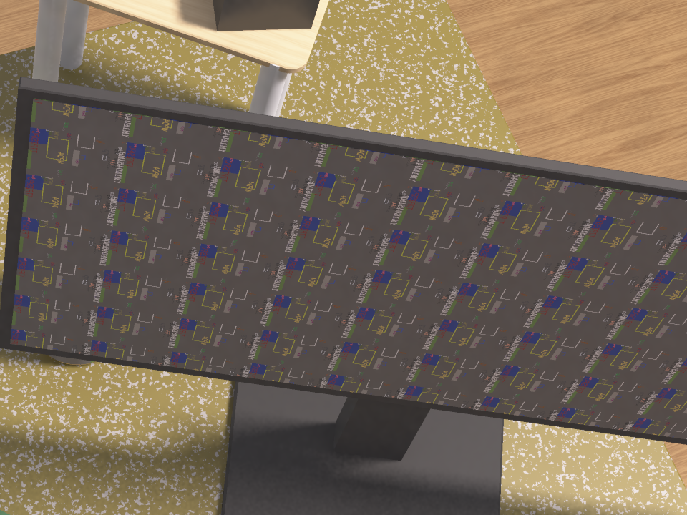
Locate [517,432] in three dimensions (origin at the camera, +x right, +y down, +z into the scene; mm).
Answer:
(142, 142, 1721)

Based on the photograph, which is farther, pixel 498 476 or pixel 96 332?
pixel 498 476

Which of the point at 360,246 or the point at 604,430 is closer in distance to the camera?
the point at 360,246

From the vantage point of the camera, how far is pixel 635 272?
4.404 feet

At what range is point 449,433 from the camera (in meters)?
1.699

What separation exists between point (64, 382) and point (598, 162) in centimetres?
128.0

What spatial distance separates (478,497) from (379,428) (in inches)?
4.44

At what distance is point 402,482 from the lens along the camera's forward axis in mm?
1673

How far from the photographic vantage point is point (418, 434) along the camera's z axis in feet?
5.556

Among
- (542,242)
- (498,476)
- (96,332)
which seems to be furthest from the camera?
(498,476)

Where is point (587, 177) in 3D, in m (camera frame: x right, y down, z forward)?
(0.143, -0.047, 1.241)

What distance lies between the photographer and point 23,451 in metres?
1.639

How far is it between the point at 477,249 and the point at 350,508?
389 mm

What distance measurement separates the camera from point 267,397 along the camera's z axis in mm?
1684

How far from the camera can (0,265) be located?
67.14 inches

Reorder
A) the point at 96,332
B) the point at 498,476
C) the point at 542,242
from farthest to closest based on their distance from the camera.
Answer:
the point at 498,476
the point at 96,332
the point at 542,242

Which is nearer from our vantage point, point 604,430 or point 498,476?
point 604,430

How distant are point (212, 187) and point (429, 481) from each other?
18.62 inches

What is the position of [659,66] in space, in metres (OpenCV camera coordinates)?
(0.431, -0.260, 2.886)

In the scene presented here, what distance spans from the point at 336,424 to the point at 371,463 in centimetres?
4.1

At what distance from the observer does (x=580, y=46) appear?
2.878 metres

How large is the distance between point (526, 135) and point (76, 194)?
5.092 feet

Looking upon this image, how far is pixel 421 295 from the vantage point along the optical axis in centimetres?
139.5
